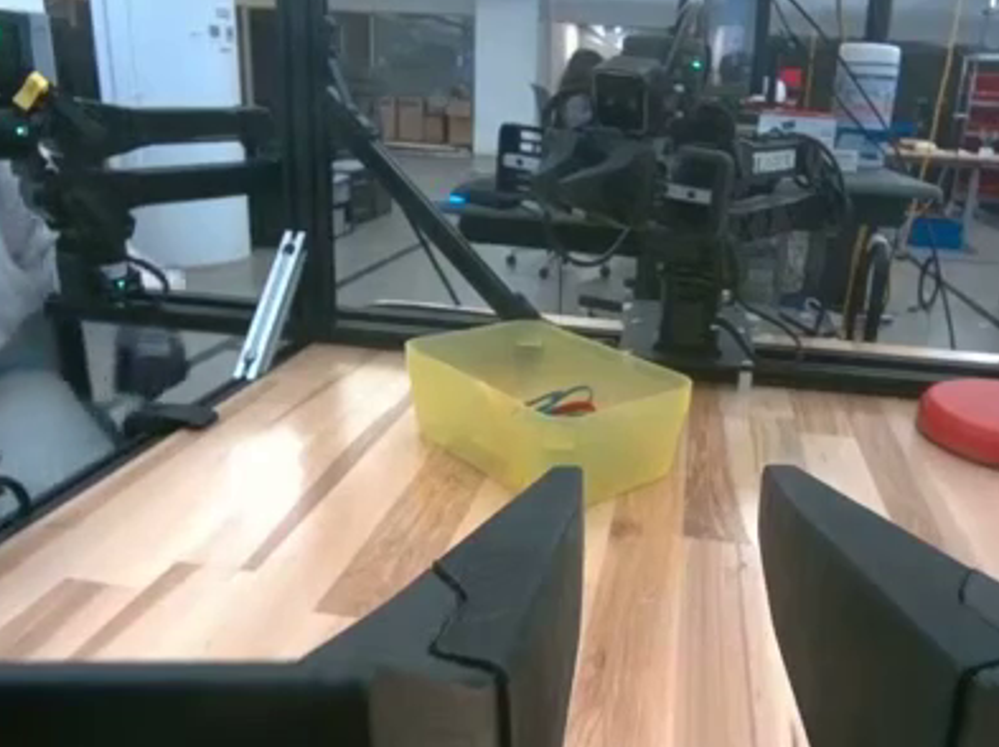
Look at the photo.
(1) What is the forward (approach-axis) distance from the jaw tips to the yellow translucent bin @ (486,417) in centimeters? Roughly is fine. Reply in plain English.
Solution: The remaining forward travel before the fingers are even with the yellow translucent bin is 39 cm.
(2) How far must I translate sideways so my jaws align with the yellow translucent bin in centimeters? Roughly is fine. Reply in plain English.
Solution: The left/right displacement of the yellow translucent bin relative to the tool tip is 8 cm left.
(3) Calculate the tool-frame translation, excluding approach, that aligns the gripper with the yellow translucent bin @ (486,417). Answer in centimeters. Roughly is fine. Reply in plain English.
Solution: The in-plane displacement from the gripper axis to the yellow translucent bin @ (486,417) amounts to 8 cm left and 17 cm down.
